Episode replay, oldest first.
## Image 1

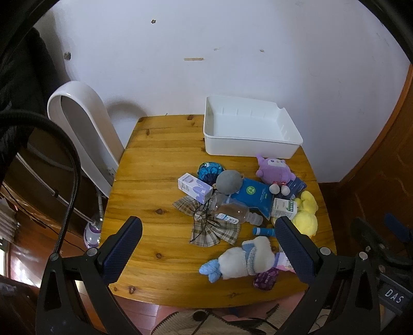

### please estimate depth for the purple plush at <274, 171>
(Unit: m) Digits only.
0.424

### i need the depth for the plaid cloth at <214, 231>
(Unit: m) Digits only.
0.362

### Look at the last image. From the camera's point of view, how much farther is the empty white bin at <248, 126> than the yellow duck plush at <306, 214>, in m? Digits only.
0.229

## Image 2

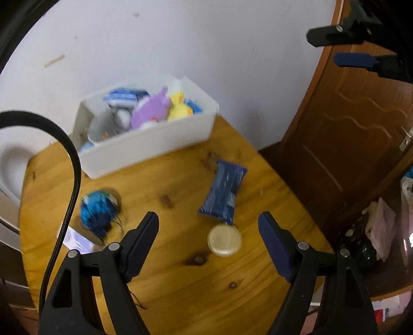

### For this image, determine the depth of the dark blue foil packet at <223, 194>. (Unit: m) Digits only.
0.235

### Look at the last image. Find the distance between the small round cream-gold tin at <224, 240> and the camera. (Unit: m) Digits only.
0.208

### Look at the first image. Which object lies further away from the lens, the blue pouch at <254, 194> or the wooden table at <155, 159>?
wooden table

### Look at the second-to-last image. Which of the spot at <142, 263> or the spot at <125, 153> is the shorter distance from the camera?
spot at <142, 263>

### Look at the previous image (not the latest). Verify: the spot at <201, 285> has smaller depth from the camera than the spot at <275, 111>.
Yes.

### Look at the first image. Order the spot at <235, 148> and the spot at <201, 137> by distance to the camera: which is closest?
spot at <235, 148>

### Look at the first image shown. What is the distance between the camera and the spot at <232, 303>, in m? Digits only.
0.270

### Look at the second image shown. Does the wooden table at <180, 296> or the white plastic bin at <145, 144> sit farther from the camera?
white plastic bin

